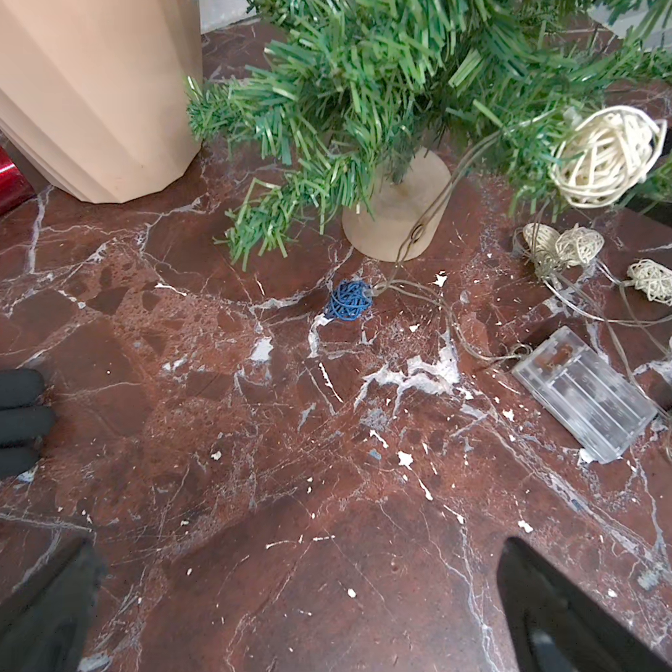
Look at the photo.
end effector to the battery box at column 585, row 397 axial (meters) = 0.17
left/right shift for the battery box (meters; positive means left) = -0.20
